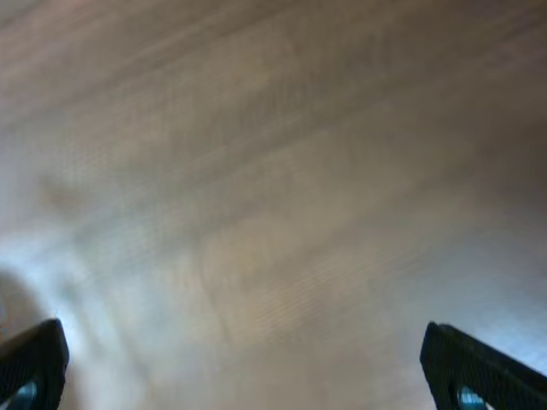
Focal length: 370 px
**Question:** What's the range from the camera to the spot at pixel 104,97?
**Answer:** 35.5 centimetres.

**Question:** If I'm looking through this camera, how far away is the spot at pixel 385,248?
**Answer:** 34.1 centimetres.

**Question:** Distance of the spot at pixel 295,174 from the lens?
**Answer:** 34.7 centimetres.

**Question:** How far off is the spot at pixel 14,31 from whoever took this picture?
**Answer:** 36.2 centimetres.

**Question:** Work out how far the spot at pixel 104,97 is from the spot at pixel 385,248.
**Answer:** 30.6 centimetres.

